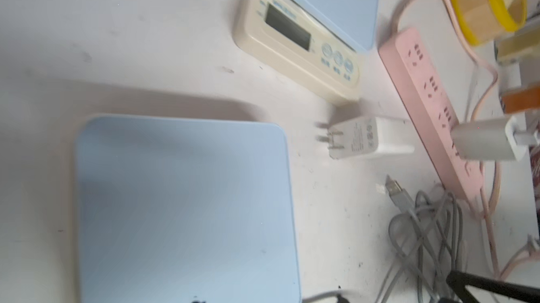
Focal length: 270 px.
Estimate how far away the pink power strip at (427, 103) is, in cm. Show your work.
True span ≈ 23.0 cm
Edges: (395, 35), (472, 200)
Span in pixels = √((472 - 395)² + (200 - 35)²) = 182 px
Depth = focal length × true span / span in pixels = 270 × 23.0 / 182 = 34.1 cm
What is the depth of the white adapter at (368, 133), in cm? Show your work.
True span ≈ 3.2 cm
Edges: (368, 117), (370, 158)
Span in pixels = √((370 - 368)² + (158 - 117)²) = 41 px
Depth = focal length × true span / span in pixels = 270 × 3.2 / 41 = 21.1 cm
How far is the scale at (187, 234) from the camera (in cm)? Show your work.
True span ≈ 12.6 cm
Edges: (77, 260), (297, 264)
Span in pixels = √((297 - 77)² + (264 - 260)²) = 220 px
Depth = focal length × true span / span in pixels = 270 × 12.6 / 220 = 15.5 cm
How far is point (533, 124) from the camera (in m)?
0.67
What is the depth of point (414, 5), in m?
0.40
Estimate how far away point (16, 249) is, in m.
0.14
